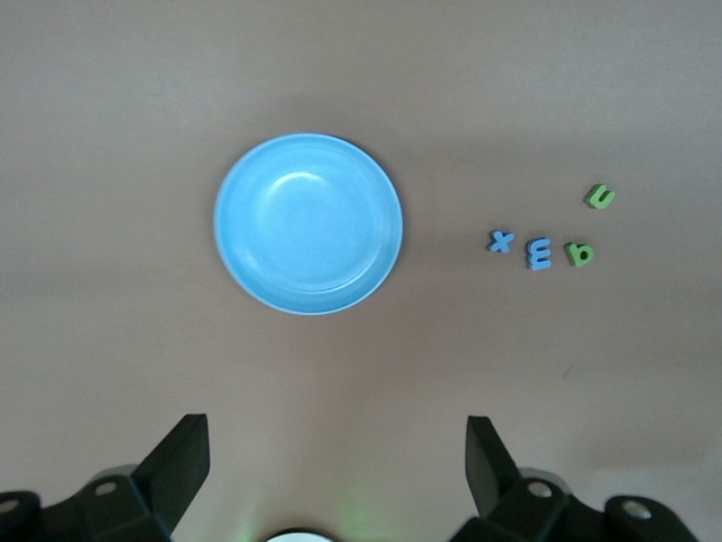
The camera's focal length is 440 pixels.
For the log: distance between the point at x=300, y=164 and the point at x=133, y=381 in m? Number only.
0.344
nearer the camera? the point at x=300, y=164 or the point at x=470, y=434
point at x=470, y=434
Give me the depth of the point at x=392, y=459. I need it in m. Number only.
0.613
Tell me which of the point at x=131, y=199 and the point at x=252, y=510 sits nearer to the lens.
point at x=131, y=199
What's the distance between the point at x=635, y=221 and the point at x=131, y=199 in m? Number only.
0.581
